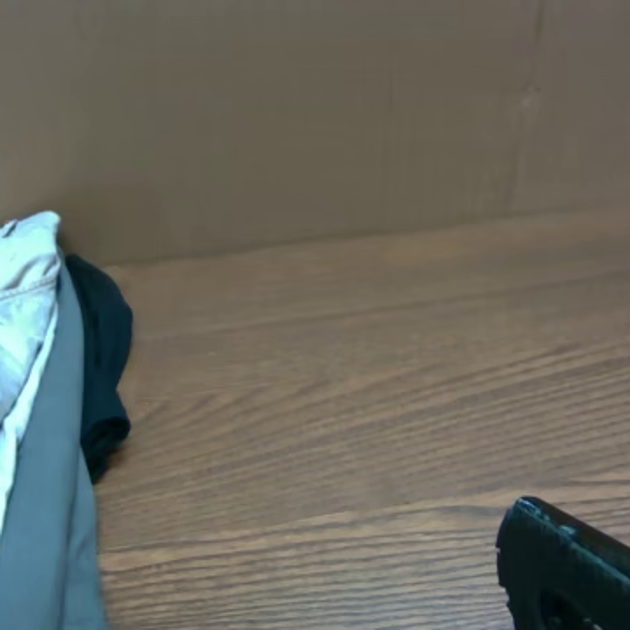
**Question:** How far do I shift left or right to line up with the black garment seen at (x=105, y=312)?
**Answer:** left 10.7 cm

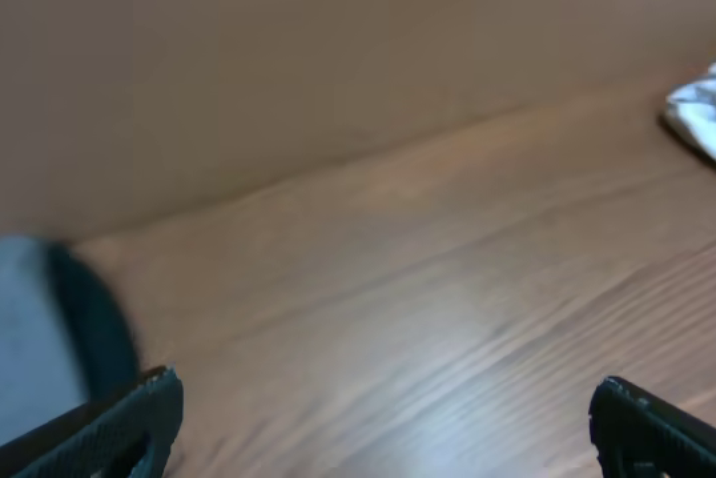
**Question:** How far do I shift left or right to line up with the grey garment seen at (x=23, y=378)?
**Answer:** left 30.3 cm

